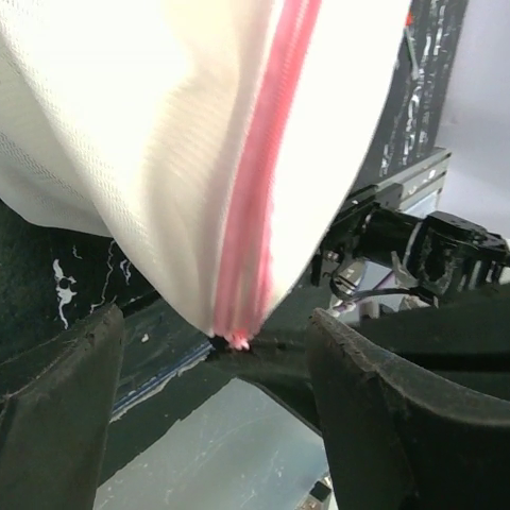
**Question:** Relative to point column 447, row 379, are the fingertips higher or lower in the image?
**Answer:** In the image, the fingertips appear higher than point column 447, row 379.

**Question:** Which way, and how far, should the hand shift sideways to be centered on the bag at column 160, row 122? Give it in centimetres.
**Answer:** The off-center distance of the bag at column 160, row 122 from the gripper centerline is 1.3 centimetres left.

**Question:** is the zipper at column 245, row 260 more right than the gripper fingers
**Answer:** yes

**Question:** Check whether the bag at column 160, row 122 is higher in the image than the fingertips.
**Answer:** Yes.

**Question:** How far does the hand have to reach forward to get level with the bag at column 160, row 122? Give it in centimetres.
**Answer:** Ignoring sideways offset, the bag at column 160, row 122 is ahead of the fingertips along the tool axis by 2.2 centimetres.

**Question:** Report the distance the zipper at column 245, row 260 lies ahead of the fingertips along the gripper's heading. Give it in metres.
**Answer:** The approach-axis offset between the TCP and the zipper at column 245, row 260 is 0.008 metres.

